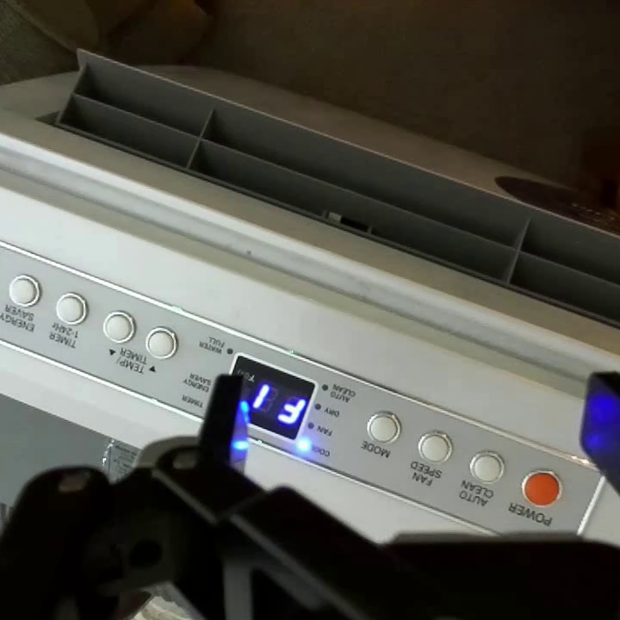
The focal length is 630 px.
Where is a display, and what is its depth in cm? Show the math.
Location: (272, 403)
Opposite edges: (255, 426), (277, 369)
Apparent span = √((277 − 255)² + (426 − 369)²) = 61 px
Real span ≈ 3.0 cm
Depth = focal length × real span ÷ apparent span = 630 × 3.0 ÷ 61 = 31.0 cm
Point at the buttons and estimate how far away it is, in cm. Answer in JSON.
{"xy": [384, 427], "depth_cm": 29.9}
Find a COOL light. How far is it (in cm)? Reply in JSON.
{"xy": [304, 443], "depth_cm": 30.6}
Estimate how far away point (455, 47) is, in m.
1.025
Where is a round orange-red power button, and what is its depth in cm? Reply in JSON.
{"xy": [542, 488], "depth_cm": 29.4}
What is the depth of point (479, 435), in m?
0.295
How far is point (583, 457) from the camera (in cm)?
29.1
